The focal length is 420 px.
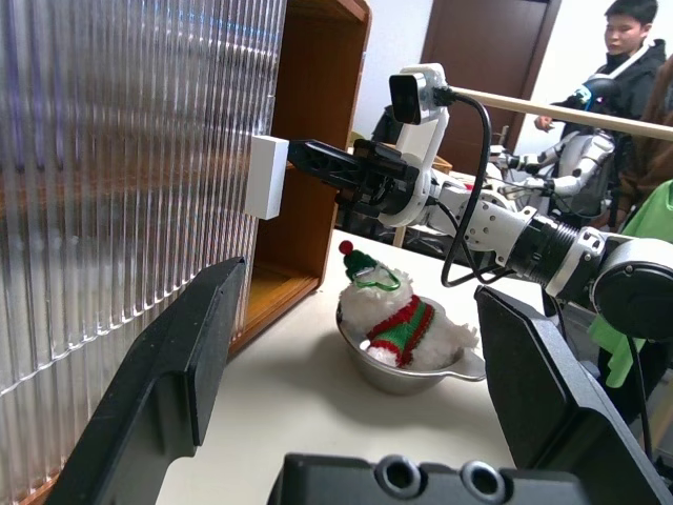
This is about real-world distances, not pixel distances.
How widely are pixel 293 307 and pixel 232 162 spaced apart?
0.779ft

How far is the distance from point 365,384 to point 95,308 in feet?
0.80

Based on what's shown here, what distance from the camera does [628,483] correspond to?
0.06 meters

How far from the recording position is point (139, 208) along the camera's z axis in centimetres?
20.3

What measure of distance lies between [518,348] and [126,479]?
75mm

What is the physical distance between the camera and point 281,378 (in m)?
0.36

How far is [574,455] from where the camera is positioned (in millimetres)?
71

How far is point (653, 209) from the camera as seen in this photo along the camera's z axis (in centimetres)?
99.5

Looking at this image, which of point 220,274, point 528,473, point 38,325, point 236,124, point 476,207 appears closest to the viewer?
point 528,473

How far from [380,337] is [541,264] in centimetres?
14.9

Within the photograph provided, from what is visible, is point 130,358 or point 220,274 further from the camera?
point 220,274

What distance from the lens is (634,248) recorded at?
1.025 ft

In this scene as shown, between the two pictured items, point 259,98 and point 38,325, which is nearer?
point 38,325

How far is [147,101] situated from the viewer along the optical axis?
188 millimetres

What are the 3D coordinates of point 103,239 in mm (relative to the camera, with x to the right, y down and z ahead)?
(-106, -7, 187)

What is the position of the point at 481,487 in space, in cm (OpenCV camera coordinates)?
(2.1, 3.5, 6.2)

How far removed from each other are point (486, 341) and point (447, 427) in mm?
268

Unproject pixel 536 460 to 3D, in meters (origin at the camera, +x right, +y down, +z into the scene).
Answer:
(0.038, 0.039, 0.078)

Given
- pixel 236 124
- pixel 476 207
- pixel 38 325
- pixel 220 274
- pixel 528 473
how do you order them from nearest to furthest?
pixel 528 473, pixel 220 274, pixel 38 325, pixel 236 124, pixel 476 207

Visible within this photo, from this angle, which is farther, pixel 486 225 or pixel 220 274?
pixel 486 225

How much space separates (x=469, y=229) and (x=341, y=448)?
210mm

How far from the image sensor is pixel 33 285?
16.1 centimetres

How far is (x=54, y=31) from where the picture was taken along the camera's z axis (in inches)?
5.49
